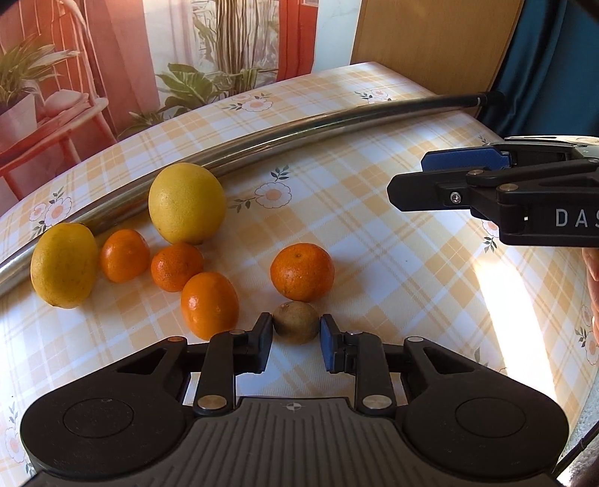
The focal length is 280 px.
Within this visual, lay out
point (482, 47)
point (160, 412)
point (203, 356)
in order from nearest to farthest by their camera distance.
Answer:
point (160, 412), point (203, 356), point (482, 47)

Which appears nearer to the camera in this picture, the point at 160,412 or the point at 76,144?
the point at 160,412

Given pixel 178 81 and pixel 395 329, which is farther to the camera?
pixel 178 81

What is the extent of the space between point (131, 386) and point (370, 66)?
58.2 centimetres

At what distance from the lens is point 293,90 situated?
0.349 metres

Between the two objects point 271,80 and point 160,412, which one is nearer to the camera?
point 160,412

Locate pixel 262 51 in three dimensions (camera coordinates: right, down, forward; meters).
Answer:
(-0.071, -0.449, 0.505)

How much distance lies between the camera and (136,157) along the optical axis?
0.256 m

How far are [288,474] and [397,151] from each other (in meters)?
0.305

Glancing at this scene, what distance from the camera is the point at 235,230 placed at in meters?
0.210

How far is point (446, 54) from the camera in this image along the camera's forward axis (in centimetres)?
38.5

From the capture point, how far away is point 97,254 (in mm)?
166

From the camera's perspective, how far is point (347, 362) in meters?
0.103

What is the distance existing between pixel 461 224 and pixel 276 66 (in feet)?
1.825

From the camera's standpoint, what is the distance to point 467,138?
319mm

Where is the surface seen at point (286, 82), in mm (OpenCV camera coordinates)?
(-12, -256, 368)

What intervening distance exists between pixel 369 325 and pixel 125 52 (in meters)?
0.606

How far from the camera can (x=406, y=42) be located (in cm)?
40.5

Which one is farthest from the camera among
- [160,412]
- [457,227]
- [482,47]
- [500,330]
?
[482,47]

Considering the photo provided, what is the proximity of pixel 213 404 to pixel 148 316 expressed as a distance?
5.37 inches

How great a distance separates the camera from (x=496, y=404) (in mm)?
48

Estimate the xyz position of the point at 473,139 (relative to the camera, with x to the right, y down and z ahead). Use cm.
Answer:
(25.9, -16.4, 32.0)

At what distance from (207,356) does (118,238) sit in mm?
128
